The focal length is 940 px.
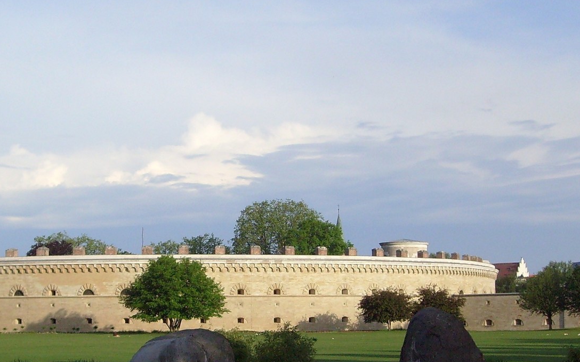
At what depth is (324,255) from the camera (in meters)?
67.8

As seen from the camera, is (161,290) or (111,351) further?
(161,290)

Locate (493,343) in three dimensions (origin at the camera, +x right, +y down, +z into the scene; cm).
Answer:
(885, 709, 4135)

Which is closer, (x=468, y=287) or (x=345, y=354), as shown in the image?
(x=345, y=354)

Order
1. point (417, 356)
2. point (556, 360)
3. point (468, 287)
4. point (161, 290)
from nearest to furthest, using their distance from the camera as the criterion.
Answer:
point (417, 356)
point (556, 360)
point (161, 290)
point (468, 287)

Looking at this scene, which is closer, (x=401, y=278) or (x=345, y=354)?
(x=345, y=354)

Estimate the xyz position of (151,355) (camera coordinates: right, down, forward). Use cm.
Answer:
(-180, 228, 1211)

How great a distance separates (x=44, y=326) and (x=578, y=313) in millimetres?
36519

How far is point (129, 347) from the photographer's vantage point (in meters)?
39.2

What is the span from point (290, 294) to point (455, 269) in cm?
1424

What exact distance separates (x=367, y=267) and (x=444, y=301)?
853 centimetres

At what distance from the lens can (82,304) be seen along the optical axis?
2518 inches

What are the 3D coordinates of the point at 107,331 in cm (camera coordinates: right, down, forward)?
(-1241, 1028, 6330)

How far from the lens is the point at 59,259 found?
6442 cm

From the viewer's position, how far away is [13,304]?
6423 cm

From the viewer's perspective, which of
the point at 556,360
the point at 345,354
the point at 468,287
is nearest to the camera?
the point at 556,360

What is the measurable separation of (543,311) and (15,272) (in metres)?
36.3

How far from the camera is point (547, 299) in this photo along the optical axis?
2507 inches

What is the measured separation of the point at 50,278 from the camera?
64.4m

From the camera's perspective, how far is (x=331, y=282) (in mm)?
66786

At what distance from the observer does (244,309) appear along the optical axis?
214ft

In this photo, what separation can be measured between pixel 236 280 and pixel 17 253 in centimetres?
1646

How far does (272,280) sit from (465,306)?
14431 millimetres
